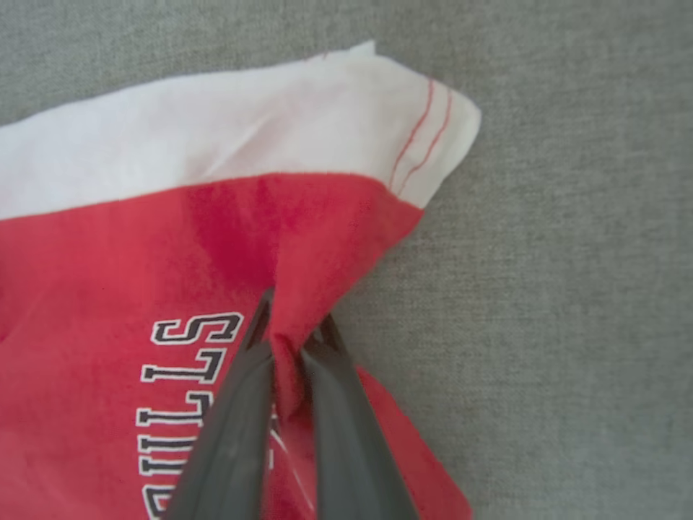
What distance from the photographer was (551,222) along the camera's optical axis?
0.089m

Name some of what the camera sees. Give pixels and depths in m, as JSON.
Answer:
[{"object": "red fabric", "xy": [291, 328], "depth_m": 0.082}]

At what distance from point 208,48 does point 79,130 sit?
43 mm

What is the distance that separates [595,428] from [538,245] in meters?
0.050

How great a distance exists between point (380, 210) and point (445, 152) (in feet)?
0.069

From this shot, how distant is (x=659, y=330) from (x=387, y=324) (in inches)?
2.51

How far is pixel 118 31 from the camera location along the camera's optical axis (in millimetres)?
97

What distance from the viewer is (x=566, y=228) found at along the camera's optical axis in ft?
0.292

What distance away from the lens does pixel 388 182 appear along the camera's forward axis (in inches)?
3.41

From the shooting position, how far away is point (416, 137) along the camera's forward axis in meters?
0.086

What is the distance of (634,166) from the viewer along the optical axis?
0.086 meters

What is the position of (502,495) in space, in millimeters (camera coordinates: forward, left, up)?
(102, -43, -66)

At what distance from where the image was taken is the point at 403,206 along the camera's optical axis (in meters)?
0.090

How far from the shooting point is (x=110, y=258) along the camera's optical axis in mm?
95

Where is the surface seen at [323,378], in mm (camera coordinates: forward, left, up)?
(71, 5, -24)
